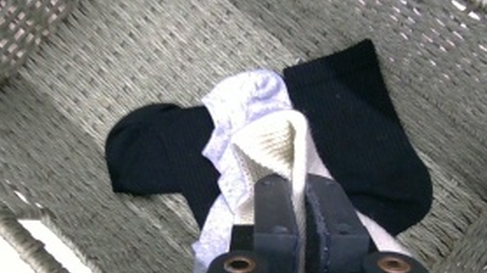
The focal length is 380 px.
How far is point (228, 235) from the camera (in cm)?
27.6
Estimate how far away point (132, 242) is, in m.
0.31
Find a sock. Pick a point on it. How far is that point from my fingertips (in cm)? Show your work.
Where the fingertips would meet: at (290, 204), depth ≈ 11.2 cm
Sock: at (337, 90), depth ≈ 30.1 cm
Ahead = object depth - fingertip depth = 30.1 - 11.2 = 18.9 cm
Right of the fingertips ≈ 5.2 cm
Down from the fingertips ≈ -7.9 cm
Straight-line distance = √(ahead² + right² + down²) = √(18.9² + 5.2² + (-7.9)²) = 21.1 cm
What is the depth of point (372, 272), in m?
0.07
